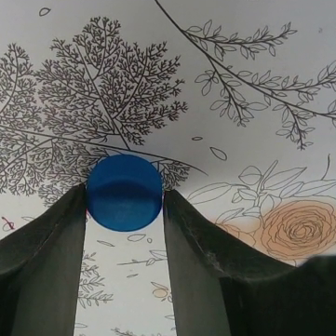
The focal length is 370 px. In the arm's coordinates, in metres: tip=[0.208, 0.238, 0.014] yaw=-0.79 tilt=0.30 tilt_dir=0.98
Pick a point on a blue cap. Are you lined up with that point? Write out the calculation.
Blue cap: at (125, 192)
Spot straight below the gripper: (124, 195)
Error right in the image ≈ 0.001 m
Error up in the image ≈ 0.011 m
Image right, in the arm's axes = (cos(yaw), sin(yaw)) = (cos(-0.79), sin(-0.79)) = (0.704, -0.710)
Image up, in the arm's axes = (-sin(yaw), cos(yaw)) = (0.710, 0.704)
Move = error right * image right + error up * image up = 0.001 * (0.704, -0.710) + 0.011 * (0.710, 0.704) = (0.009, 0.007) m
Target = tip + move = (0.208, 0.238) + (0.009, 0.007) = (0.217, 0.245) m
Length of the move = sqrt(0.009^2 + 0.007^2) = 0.011 m
Lined up (within 0.02 m)? 0.011 < 0.02, so yes
